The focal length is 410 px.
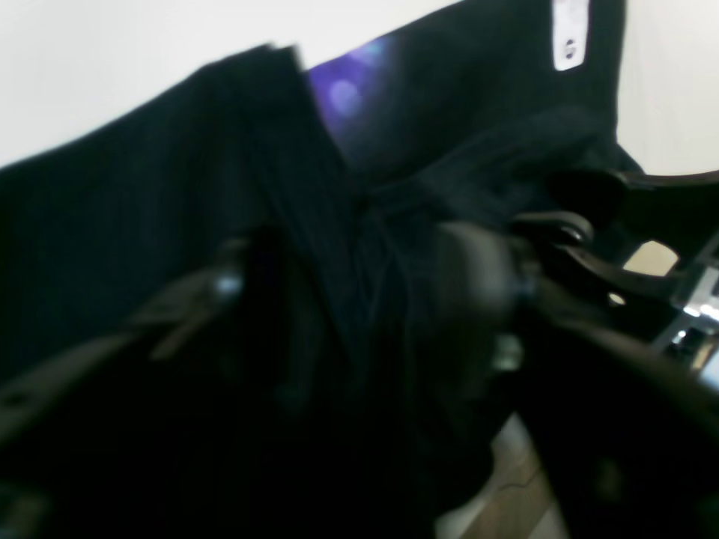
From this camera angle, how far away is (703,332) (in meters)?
0.17

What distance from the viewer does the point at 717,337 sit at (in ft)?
0.55

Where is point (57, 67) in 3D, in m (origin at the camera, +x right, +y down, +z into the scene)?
(-0.094, -0.063, 0.127)

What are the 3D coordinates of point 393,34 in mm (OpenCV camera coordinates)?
(17, -114, 197)

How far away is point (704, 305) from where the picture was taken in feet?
0.56

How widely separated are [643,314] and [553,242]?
0.06 meters

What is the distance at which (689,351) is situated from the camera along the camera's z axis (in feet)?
0.57

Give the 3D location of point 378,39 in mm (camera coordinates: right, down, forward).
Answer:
(9, -109, 193)

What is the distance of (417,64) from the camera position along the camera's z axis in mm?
203

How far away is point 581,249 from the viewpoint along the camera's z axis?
8.37 inches

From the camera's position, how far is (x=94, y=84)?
0.13m

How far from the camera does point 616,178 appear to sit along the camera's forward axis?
245mm

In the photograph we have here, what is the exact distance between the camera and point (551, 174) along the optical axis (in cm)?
25.7

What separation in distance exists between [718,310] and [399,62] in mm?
180
